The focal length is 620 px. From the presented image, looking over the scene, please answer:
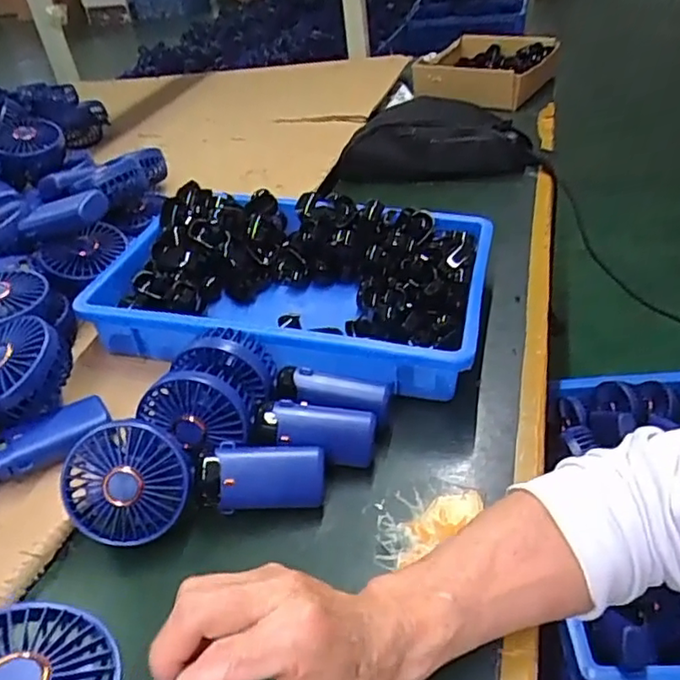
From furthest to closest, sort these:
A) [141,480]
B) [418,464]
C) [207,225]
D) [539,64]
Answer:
[539,64] > [207,225] > [418,464] > [141,480]

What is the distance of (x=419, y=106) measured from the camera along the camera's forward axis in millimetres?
918

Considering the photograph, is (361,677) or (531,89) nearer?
(361,677)

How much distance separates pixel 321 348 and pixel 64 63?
151.5 centimetres

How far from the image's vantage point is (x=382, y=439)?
1.713 ft

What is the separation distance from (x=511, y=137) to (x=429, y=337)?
0.449m

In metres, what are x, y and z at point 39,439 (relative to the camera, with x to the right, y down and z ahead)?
(-0.236, 0.078, 0.488)

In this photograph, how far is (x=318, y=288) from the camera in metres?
0.673

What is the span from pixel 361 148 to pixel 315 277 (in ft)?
0.958

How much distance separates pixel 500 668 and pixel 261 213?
0.499 meters

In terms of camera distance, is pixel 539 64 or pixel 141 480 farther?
pixel 539 64

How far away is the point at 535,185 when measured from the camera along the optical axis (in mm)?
875

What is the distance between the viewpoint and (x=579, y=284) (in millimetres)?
1881

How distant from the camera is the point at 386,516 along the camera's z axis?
46.2 cm

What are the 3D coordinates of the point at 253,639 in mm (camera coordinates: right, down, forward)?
(-39, 136, 282)

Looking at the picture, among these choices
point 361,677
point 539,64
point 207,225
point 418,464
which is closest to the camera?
point 361,677

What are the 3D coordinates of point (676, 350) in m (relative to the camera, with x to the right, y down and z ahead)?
(1.050, 0.033, 1.947)

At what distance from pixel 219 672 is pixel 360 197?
2.438 feet

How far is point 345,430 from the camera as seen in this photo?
0.486 meters

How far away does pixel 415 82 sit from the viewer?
1152 millimetres

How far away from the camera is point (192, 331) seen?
0.552m

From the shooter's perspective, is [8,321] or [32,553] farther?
[8,321]

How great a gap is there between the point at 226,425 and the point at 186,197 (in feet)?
1.090
